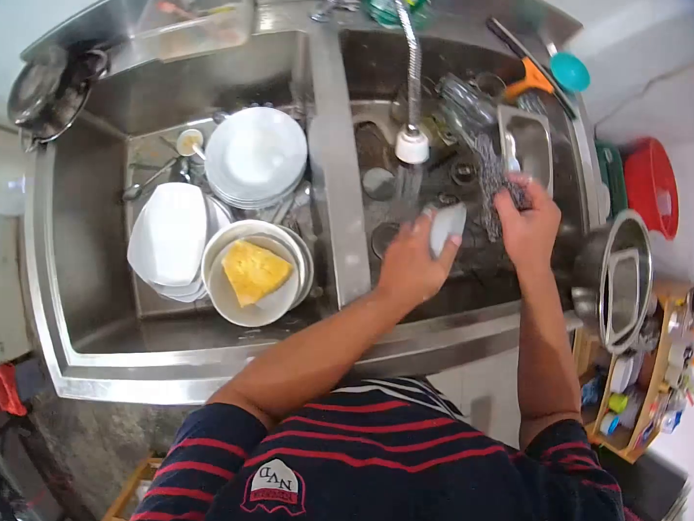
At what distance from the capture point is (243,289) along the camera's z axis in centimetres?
47.9

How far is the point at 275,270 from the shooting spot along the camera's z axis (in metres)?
0.480

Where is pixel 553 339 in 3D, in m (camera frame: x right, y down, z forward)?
(0.268, 0.097, 0.308)

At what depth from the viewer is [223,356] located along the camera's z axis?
0.406 metres

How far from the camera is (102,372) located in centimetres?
32.6

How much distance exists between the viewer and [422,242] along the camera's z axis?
15.85 inches

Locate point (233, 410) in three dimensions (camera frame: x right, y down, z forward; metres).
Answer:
(-0.128, 0.171, 0.294)

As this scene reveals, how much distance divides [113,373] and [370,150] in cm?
67.7

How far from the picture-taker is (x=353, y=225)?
41.5 centimetres

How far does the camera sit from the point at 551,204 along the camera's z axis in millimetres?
299

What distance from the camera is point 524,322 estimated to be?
34.8 centimetres

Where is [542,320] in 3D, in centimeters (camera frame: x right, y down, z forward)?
(24.8, 7.2, 31.5)

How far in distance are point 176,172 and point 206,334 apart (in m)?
0.407

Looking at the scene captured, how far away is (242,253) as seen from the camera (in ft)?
1.556
